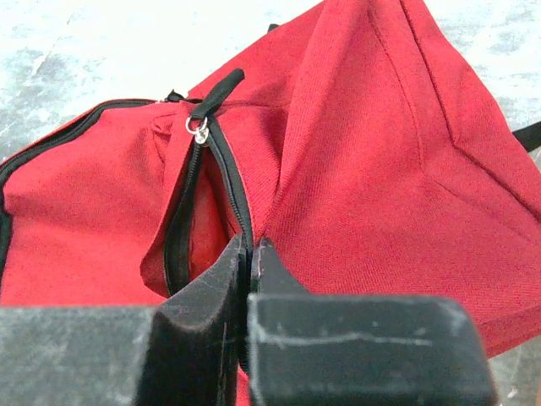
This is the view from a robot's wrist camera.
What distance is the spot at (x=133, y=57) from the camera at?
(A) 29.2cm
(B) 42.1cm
(B) 42.1cm
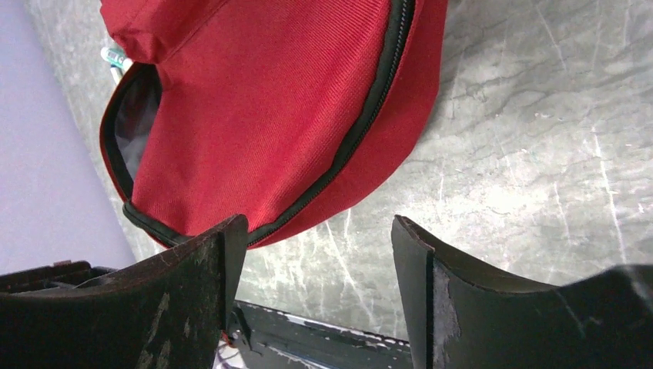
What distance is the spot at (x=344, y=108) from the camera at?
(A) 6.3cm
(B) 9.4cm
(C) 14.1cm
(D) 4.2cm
(C) 14.1cm
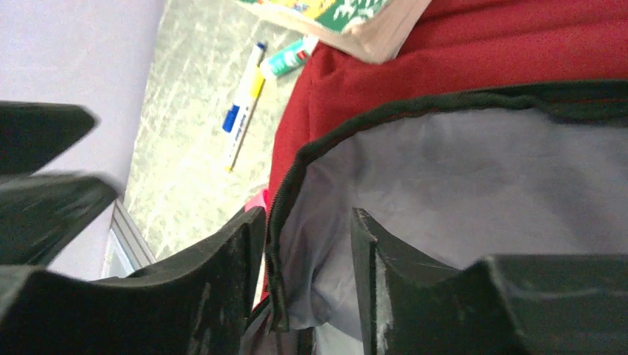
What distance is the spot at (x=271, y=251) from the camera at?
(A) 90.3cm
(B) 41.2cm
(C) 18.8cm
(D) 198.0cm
(C) 18.8cm
